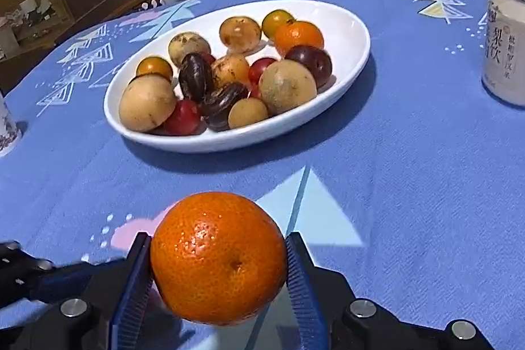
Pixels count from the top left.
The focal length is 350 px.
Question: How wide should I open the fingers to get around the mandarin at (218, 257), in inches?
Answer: Around 1.8 inches

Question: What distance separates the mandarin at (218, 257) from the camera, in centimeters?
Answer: Around 10.3 centimeters

